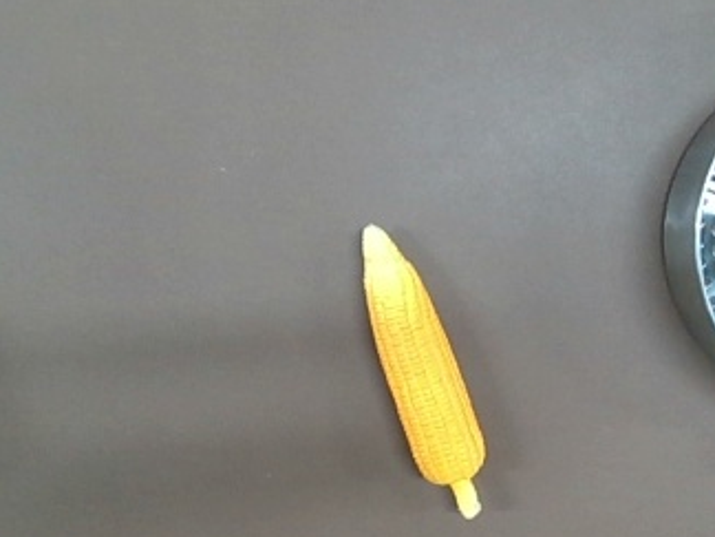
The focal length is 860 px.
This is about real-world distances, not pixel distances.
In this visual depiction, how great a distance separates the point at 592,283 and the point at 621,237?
0.037m

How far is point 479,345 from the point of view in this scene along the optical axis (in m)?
0.594

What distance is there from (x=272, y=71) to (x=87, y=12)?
13.2 cm

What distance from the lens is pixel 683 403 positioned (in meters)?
0.581

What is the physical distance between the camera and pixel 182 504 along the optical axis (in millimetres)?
623

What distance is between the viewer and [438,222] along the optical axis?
0.591 metres

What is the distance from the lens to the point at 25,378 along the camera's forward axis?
628 mm

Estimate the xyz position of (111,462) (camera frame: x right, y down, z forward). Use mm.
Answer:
(-177, 141, 626)

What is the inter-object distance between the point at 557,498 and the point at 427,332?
0.158m

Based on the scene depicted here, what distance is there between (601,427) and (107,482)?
1.177ft

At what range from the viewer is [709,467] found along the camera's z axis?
582 millimetres

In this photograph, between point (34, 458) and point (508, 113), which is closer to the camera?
point (508, 113)

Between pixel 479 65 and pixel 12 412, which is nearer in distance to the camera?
pixel 479 65

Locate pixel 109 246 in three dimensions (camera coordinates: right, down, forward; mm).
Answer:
(-172, -15, 615)

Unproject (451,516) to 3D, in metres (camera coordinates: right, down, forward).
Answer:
(0.068, 0.179, 0.604)

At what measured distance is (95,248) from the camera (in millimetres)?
616

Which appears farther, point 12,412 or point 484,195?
point 12,412

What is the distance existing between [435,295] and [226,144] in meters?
0.177

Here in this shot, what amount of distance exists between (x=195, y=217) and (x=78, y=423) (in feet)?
0.565

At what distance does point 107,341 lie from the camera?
62.0 cm

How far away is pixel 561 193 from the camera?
58.1 centimetres
